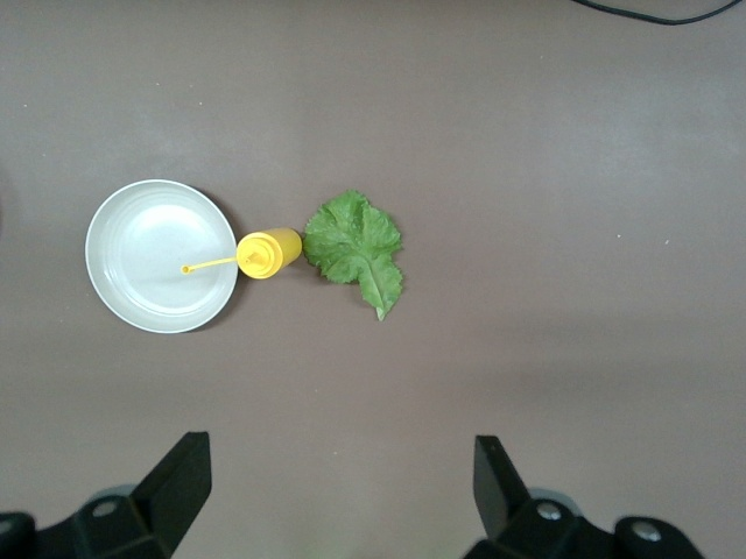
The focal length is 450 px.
Q1. Say how far the tool tip is from the leaf at pixel (353, 239). Give it in cm. Reply in plain English.
A1. Distance from the fingertips to the leaf at pixel (353, 239): 43.4 cm.

